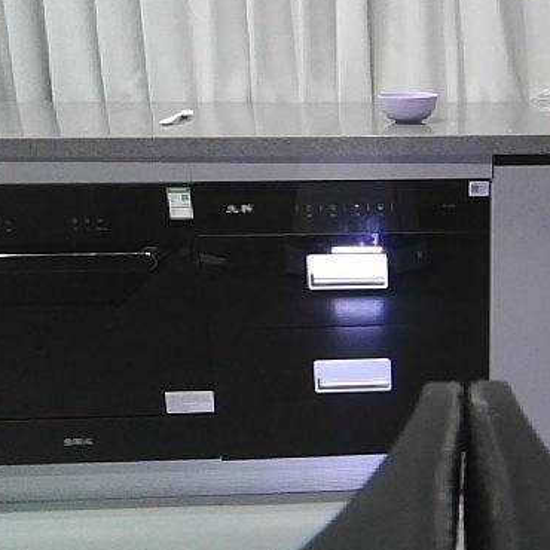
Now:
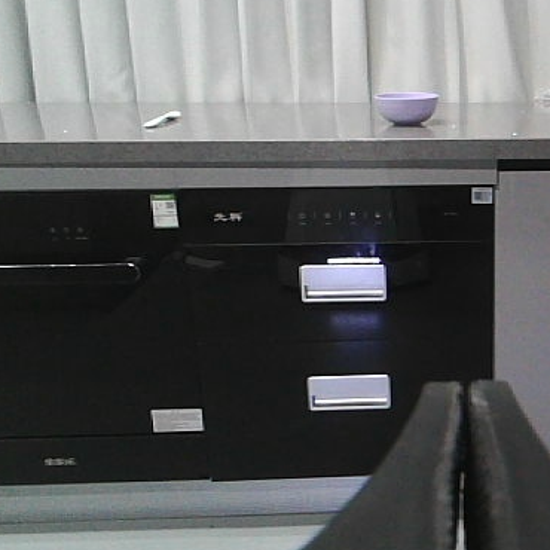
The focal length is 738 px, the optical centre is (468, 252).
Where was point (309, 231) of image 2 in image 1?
[316, 222]
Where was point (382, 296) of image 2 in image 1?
[384, 284]
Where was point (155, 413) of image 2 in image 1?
[168, 395]
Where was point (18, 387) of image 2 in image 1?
[40, 370]
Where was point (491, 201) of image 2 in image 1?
[487, 194]
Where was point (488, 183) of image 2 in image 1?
[484, 177]
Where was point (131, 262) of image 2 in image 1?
[148, 251]
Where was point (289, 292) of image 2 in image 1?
[296, 280]
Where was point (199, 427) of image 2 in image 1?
[211, 408]
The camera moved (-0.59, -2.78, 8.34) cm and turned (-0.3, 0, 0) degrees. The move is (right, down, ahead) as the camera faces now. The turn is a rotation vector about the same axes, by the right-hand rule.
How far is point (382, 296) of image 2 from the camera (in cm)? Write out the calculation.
Same point in image 1: (384, 284)
Lens distortion: small
Corrected for the turn = (384, 284) rotated by (0.3, 0, 0) degrees = (384, 280)
Parallax in y = 280 - 296 = -16 px
Pixels from centre = 280 - 252 = 28 px
Depth = (focal length * move down - pixels from centre * move ahead) / parallax = (738 * (-2.78) - 28 * 8.34) / (-16) = (-2051.64 - 233.52) / (-16) = -2285.16 / (-16) = 142.8 cm
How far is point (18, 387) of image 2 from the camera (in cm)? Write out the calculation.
Same point in image 1: (40, 370)
Lens distortion: small
Corrected for the turn = (40, 370) rotated by (0.3, 0, 0) degrees = (40, 366)
Parallax in x = 40 - 18 = 22 px
Pixels from centre = 40 - 468 = -428 px
Depth = (focal length * move right - pixels from centre * move ahead) / parallax = (738 * (-0.59) - (-428) * 8.34) / 22 = (-435.42 - (-3569.52)) / 22 = 3134.1 / 22 = 142.5 cm
